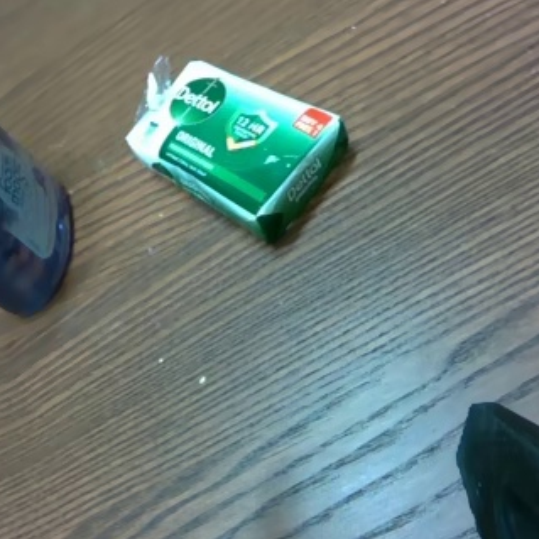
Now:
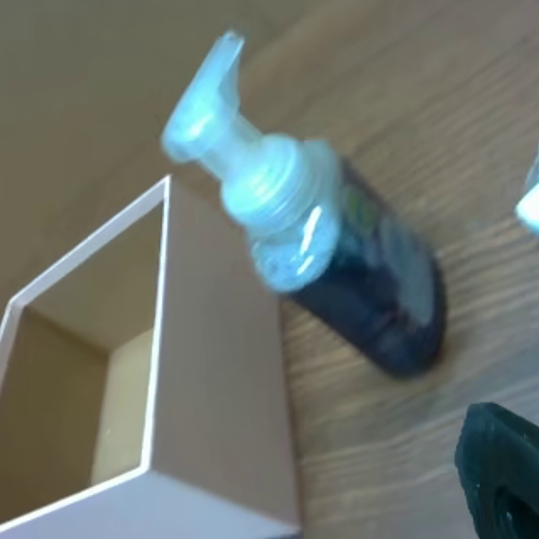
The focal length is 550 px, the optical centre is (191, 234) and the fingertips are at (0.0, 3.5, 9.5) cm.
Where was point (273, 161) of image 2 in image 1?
out of view
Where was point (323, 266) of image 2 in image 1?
out of view
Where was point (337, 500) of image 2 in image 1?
out of view
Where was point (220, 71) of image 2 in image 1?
out of view
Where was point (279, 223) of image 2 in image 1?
out of view
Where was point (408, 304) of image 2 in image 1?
[24, 237]
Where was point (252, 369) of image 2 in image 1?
out of view
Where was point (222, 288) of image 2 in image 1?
out of view
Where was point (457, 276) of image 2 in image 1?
[84, 210]
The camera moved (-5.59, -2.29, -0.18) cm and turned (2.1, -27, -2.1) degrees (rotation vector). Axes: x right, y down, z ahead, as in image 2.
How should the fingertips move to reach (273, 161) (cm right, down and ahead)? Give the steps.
Same point in image 1: out of view, so can't triangulate
Estimated depth ≈ 22.5 cm
Right of the camera = (x - centre x) × depth / focal length = (273 - 191) × 22.5 / 550 = 3.4 cm
Down from the camera = (y - centre y) × depth / focal length = (161 - 234) × 22.5 / 550 = -3.0 cm
From the fingertips = (right, down, depth) - fingertips = (3.4, -3.0, 22.5) - (0.0, 3.5, 9.5) = (3.4, -6.5, 13.0) cm
Would the fingertips close on that exact spot? no
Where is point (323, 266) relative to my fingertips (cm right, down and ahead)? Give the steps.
Same point in image 1: out of view, so can't triangulate
Estimated depth ≈ 22.4 cm
Right of the camera = (x - centre x) × depth / focal length = (323 - 191) × 22.4 / 550 = 5.4 cm
Down from the camera = (y - centre y) × depth / focal length = (266 - 234) × 22.4 / 550 = 1.3 cm
From the fingertips = (right, down, depth) - fingertips = (5.4, 1.3, 22.4) - (0.0, 3.5, 9.5) = (5.4, -2.2, 12.9) cm
Would the fingertips close on that exact spot? no
